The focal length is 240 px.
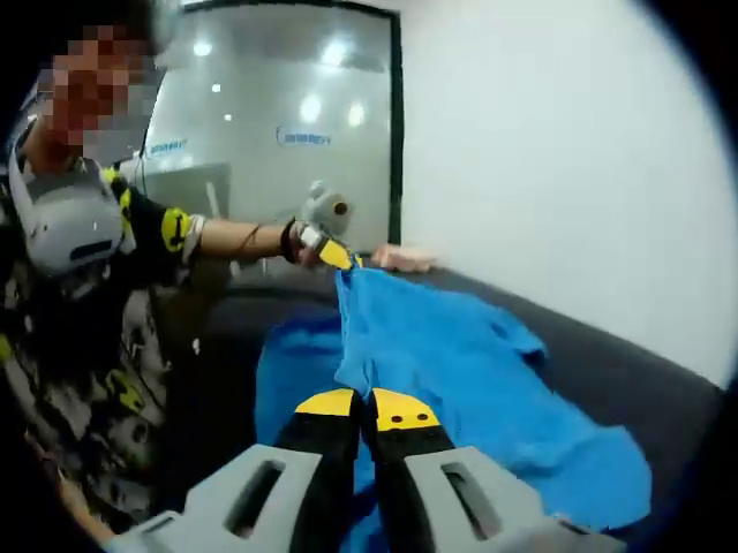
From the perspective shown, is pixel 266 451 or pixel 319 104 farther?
pixel 319 104

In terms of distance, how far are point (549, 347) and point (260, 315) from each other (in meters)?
0.48

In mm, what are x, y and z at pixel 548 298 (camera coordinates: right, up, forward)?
(436, -56, 469)

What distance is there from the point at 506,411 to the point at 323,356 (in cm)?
21.0

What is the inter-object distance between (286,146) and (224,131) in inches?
11.94

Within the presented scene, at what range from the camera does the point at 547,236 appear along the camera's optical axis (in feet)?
1.51

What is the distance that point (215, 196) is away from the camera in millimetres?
854

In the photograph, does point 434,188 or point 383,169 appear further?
point 383,169

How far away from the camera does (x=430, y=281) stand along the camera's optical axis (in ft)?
2.16

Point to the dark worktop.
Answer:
(646, 381)

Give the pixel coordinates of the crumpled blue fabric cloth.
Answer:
(461, 369)

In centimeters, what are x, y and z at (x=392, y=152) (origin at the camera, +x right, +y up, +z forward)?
(12.1, 59.2, 106.0)

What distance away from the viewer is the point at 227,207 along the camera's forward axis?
89.4cm

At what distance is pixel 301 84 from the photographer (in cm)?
82.9

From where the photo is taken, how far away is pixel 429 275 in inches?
28.82

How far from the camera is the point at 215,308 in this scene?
0.40 meters

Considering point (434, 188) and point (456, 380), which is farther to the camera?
point (434, 188)

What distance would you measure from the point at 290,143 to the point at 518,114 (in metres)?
0.87

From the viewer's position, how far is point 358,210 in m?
1.09
